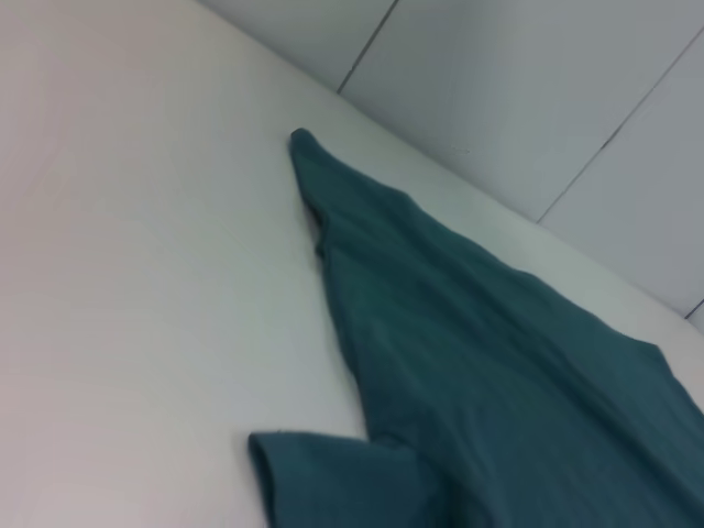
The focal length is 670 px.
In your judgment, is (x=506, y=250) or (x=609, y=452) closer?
(x=609, y=452)

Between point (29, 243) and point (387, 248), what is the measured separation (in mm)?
311

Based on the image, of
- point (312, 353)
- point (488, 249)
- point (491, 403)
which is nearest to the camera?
point (312, 353)

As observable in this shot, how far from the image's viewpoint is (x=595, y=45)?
972mm

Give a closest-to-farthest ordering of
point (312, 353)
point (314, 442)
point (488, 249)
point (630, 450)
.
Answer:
point (314, 442) < point (312, 353) < point (630, 450) < point (488, 249)

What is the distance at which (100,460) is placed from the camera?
0.718 feet

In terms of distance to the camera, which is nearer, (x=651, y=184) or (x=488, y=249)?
(x=488, y=249)

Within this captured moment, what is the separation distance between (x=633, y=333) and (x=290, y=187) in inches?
21.48

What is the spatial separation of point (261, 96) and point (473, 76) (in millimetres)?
394

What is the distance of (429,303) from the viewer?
1.669ft

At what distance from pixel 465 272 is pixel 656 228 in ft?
2.201

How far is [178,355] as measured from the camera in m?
0.285

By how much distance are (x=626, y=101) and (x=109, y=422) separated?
98.2cm

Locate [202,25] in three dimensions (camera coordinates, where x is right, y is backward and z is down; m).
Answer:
(-0.169, -0.808, -0.291)

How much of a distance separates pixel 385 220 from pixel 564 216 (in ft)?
1.917

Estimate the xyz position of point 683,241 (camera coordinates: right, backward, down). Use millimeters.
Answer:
(578, -1155, -46)

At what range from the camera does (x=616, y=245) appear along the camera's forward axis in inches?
44.89

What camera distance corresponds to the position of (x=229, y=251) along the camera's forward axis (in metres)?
0.387

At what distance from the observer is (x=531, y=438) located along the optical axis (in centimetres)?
42.1

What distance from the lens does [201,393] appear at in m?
0.274

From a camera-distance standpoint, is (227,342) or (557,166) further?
(557,166)

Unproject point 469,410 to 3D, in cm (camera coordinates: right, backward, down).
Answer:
(7.3, -39.6, 8.4)

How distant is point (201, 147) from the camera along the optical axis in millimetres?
492
